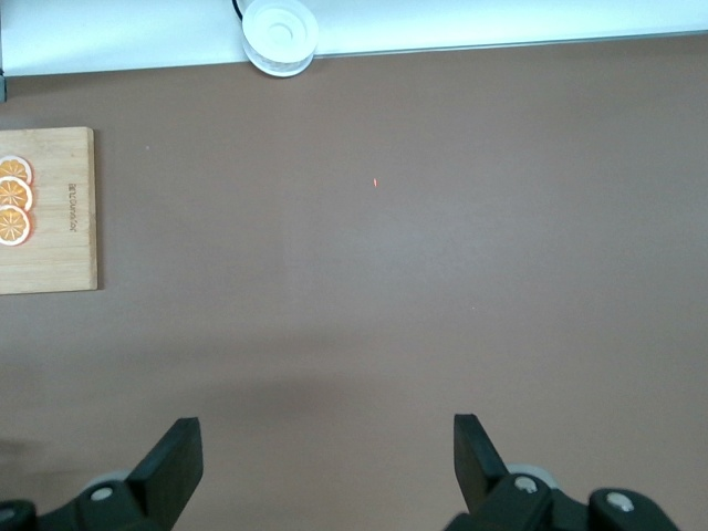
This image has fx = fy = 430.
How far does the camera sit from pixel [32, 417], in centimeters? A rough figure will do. 62 centimeters
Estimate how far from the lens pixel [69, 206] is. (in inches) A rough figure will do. 24 inches
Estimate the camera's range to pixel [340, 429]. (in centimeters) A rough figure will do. 61 centimeters
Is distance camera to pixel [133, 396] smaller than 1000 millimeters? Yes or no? yes
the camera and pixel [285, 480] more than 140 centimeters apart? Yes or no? no
